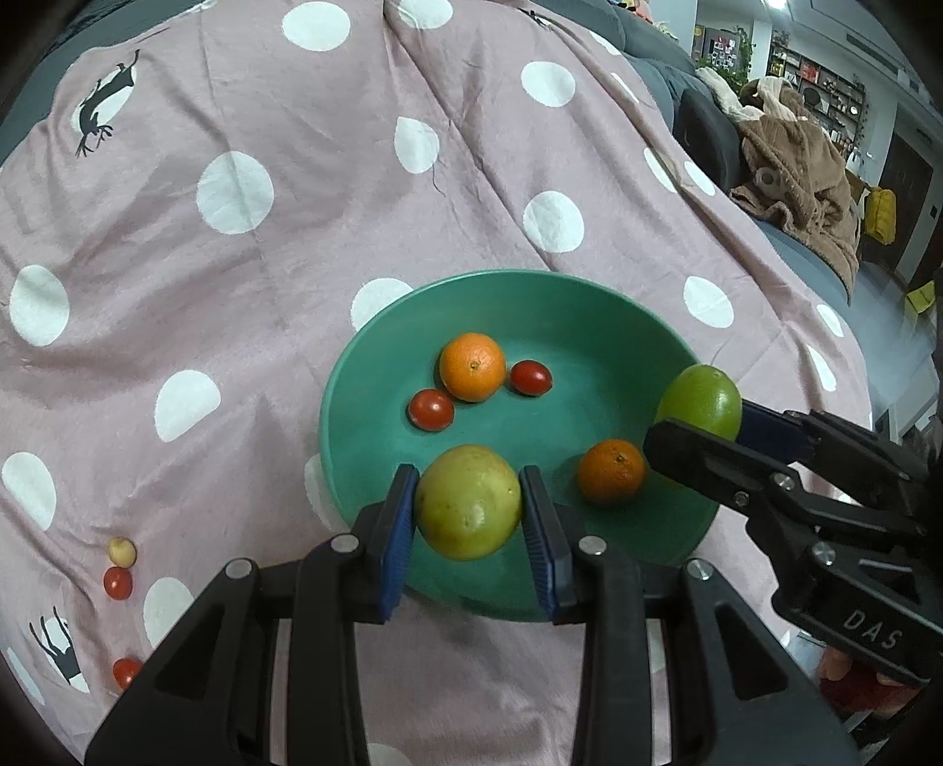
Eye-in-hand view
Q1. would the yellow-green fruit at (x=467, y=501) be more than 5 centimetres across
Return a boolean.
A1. False

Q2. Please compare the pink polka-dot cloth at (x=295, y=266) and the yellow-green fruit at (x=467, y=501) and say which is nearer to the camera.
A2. The yellow-green fruit

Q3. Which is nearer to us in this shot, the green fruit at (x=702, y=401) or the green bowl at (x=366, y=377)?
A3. The green fruit

